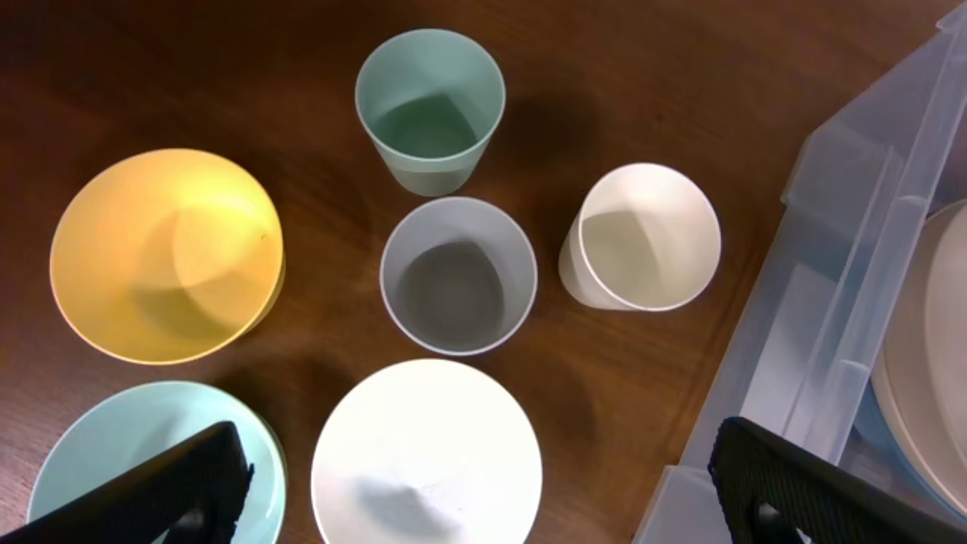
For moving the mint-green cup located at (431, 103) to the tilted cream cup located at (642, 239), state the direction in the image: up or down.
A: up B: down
B

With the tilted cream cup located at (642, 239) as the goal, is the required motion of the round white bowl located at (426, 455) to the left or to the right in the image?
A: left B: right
B

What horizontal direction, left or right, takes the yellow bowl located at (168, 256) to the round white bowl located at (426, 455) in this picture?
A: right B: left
A

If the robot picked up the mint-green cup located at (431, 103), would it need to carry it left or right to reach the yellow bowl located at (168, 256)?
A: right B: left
B

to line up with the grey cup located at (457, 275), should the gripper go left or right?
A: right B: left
B

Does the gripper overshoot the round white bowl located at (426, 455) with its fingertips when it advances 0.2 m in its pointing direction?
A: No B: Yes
B

